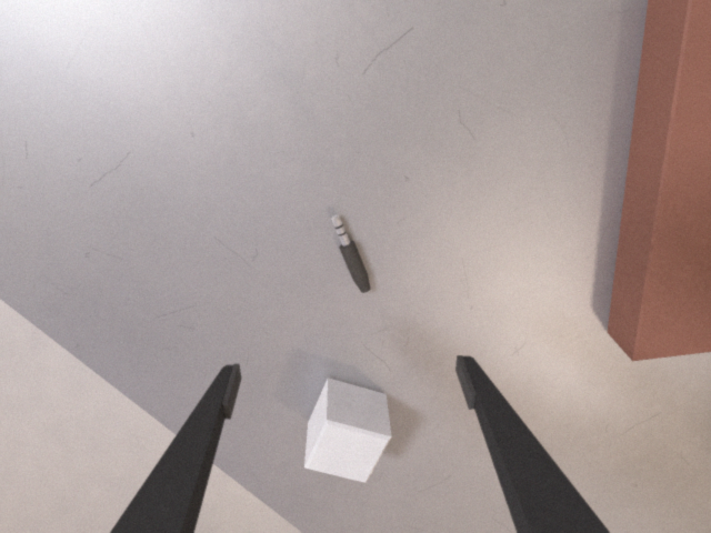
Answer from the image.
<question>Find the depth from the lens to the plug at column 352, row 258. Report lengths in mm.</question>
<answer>about 208 millimetres</answer>
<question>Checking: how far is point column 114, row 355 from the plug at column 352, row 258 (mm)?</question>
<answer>about 128 millimetres</answer>
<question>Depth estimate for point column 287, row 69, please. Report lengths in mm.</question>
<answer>about 181 millimetres</answer>
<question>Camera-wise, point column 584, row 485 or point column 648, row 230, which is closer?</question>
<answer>point column 648, row 230</answer>
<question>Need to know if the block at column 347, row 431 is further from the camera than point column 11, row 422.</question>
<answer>no</answer>
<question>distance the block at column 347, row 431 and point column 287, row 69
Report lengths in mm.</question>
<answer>about 155 millimetres</answer>
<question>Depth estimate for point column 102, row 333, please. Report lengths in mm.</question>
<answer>about 230 millimetres</answer>
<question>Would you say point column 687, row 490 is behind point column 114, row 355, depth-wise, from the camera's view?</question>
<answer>yes</answer>
